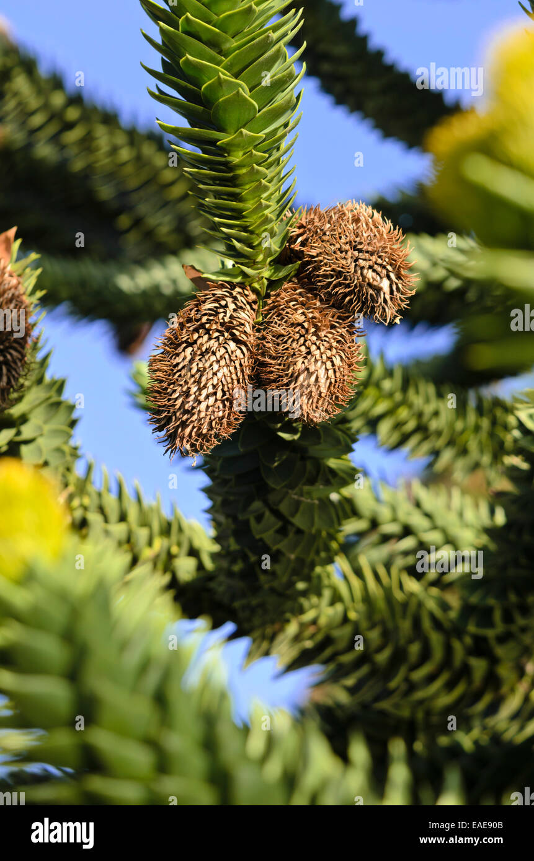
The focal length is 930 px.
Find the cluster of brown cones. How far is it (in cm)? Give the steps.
Pixel: (283, 335)
Opposite edges: (156, 428), (402, 236)
Apparent size = sqrt((402 - 156)^2 + (428 - 236)^2) = 312 px
Physical size ≈ 17.0 cm
Depth = focal length * physical size / apparent size = 930 * 17.0 / 312 = 50.7 cm
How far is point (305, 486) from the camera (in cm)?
60.5
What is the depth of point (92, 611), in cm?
40.7
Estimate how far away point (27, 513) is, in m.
0.410
